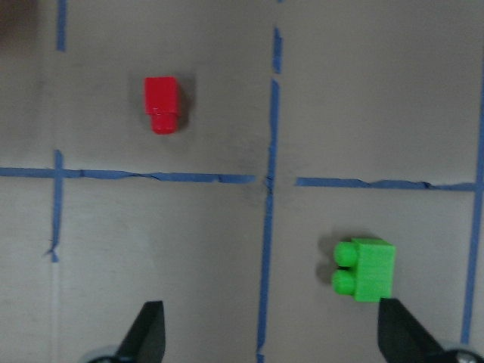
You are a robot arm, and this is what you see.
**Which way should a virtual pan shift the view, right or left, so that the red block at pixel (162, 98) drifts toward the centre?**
left

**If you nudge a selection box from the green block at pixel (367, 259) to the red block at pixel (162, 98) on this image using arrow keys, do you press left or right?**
left

